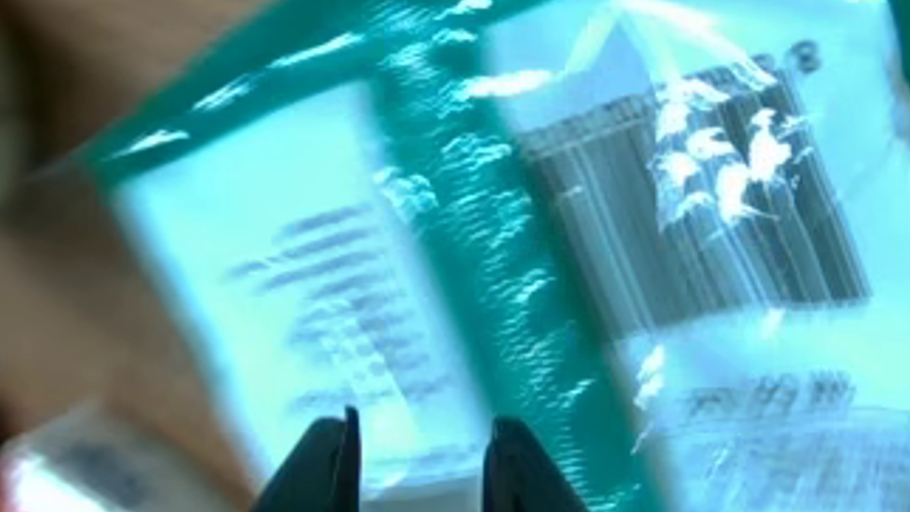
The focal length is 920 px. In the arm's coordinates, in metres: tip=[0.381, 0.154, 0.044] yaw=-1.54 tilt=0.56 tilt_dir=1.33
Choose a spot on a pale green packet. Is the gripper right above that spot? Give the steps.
Pale green packet: at (552, 185)
Going straight down, the gripper lands at: (545, 332)
Offset right in the image: about 0.001 m
Offset up in the image: about 0.020 m
Image right, in the arm's axes = (cos(yaw), sin(yaw)) = (cos(-1.54), sin(-1.54)) = (0.031, -1.000)
Image up, in the arm's axes = (-sin(yaw), cos(yaw)) = (1.000, 0.031)
Move = offset right * image right + offset up * image up = 0.001 * (0.031, -1.000) + 0.020 * (1.000, 0.031) = (0.020, 0.000) m
Target = tip + move = (0.381, 0.154) + (0.020, 0.000) = (0.401, 0.154) m
Distance to move = sqrt(0.020^2 + 0.000^2) = 0.02000 m
Lined up (within 0.02 m)? 0.02000 >= 0.02, so no
